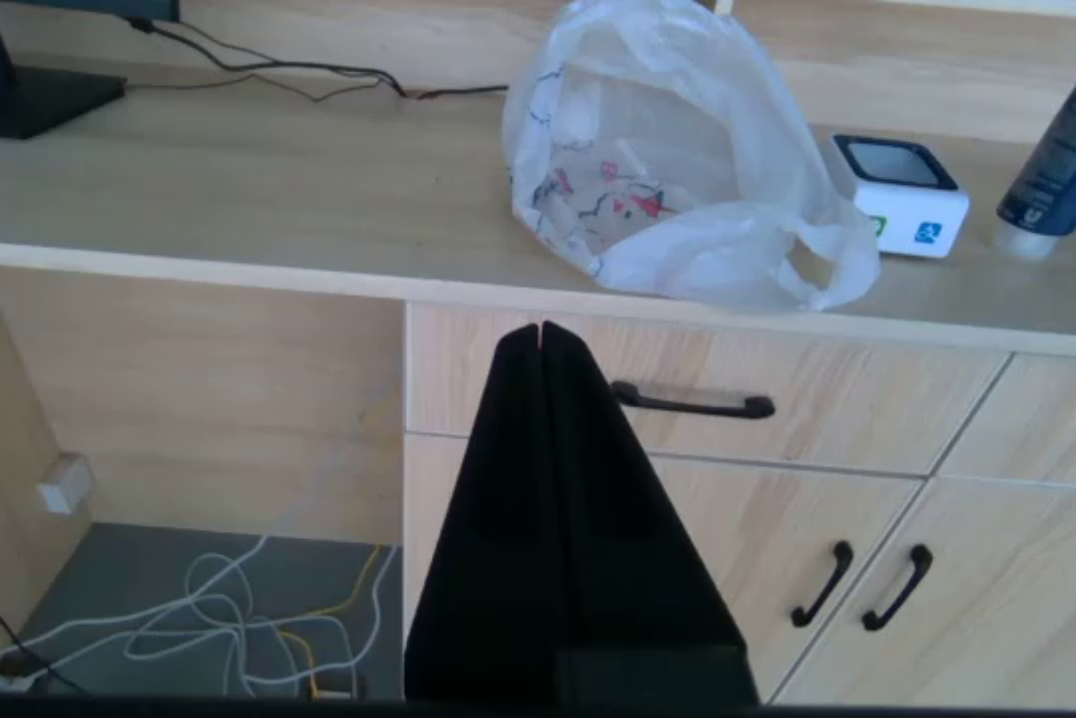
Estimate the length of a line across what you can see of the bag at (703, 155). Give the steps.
Real span ≈ 25.7 cm
Edges: (505, 155), (821, 155)
Span in the image = 821 - 505 = 316 px
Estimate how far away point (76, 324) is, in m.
1.100
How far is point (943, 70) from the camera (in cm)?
82.7
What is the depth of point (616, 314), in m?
0.467
